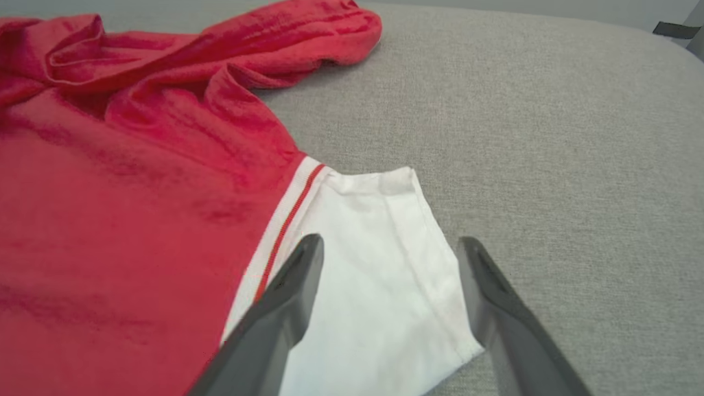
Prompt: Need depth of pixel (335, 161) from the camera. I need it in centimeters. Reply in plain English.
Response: About 19.7 centimeters.

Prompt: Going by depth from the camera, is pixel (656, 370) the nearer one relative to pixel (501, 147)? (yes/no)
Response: Yes.

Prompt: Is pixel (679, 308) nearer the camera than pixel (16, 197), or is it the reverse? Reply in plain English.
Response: Pixel (679, 308), it seems.

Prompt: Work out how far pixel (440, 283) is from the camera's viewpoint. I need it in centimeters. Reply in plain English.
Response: 15.2 centimeters from the camera.

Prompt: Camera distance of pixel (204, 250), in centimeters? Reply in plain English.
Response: That's 16.5 centimeters.

